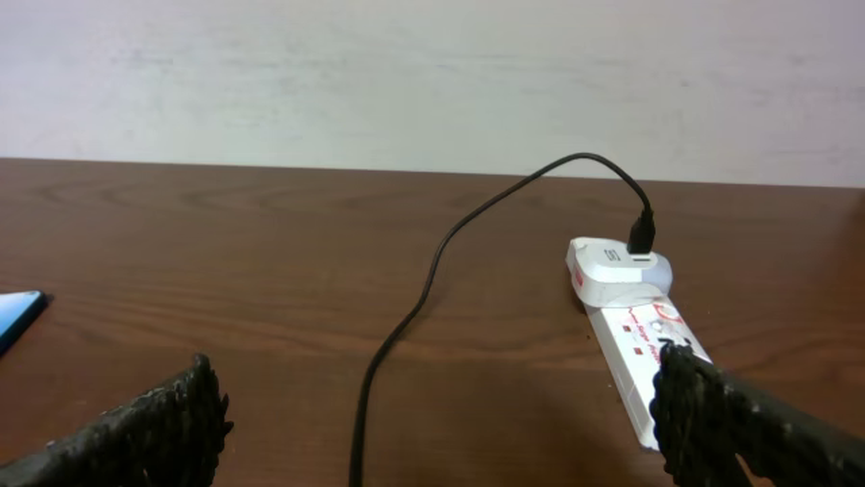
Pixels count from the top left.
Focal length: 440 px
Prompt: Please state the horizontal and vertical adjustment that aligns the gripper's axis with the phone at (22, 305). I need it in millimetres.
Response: 333 millimetres to the left, then 123 millimetres down.

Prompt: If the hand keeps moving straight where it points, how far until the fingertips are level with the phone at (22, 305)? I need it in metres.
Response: 0.227 metres.

